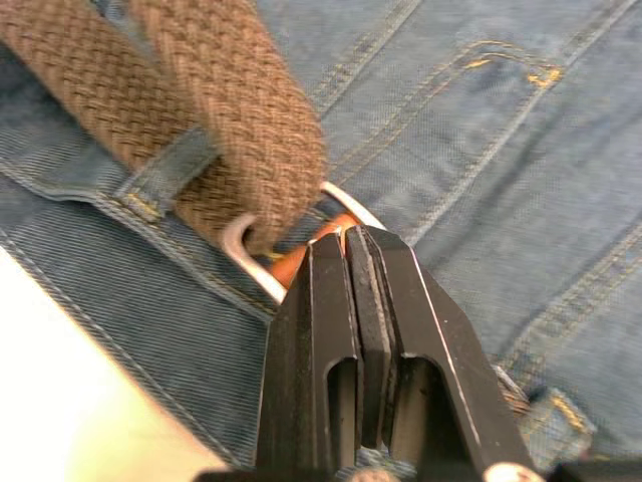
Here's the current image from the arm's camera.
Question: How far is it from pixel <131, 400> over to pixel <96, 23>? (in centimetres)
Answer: 12.6 centimeters

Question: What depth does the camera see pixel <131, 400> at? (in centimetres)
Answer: 11.9 centimeters

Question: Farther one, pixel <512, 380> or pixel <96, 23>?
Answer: pixel <96, 23>

